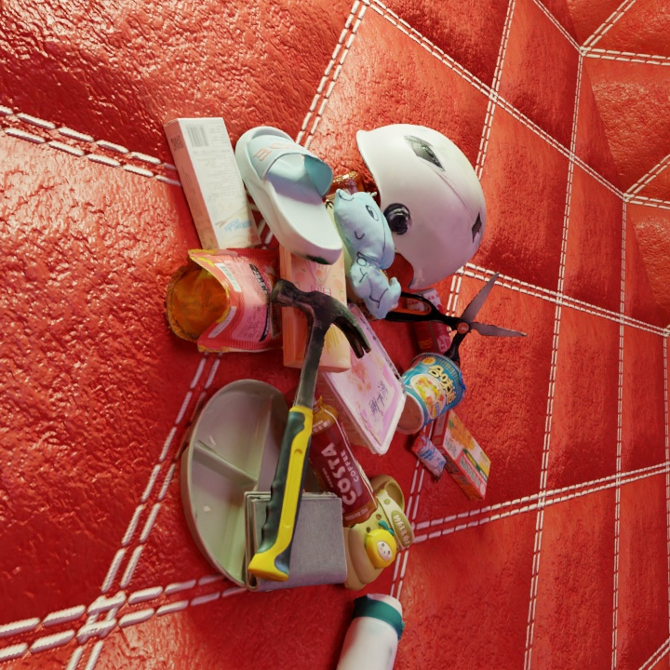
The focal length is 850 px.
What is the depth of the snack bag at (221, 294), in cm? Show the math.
Edge pixels: (166, 309), (273, 309)
Real span ≈ 12.2 cm
Span in pixels = 273 − 166 = 107 px
Depth = focal length × real span / span in pixels = 850 × 12.2 / 107 = 96.9 cm
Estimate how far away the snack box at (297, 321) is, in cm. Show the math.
Edge pixels: (281, 245), (289, 367)
Real span ≈ 14.5 cm
Span in pixels = √((289 − 281)² + (367 − 245)²) = 122 px
Depth = focal length × real span / span in pixels = 850 × 14.5 / 122 = 101.0 cm
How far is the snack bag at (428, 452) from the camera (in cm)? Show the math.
Edge pixels: (418, 432), (439, 479)
Real span ≈ 7.9 cm
Span in pixels = √((439 − 418)² + (479 − 432)²) = 51 px
Depth = focal length × real span / span in pixels = 850 × 7.9 / 51 = 131.7 cm
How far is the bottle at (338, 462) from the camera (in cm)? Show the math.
Edge pixels: (314, 403), (369, 518)
Real span ≈ 14.9 cm
Span in pixels = √((369 − 314)² + (518 − 403)²) = 127 px
Depth = focal length × real span / span in pixels = 850 × 14.9 / 127 = 99.7 cm
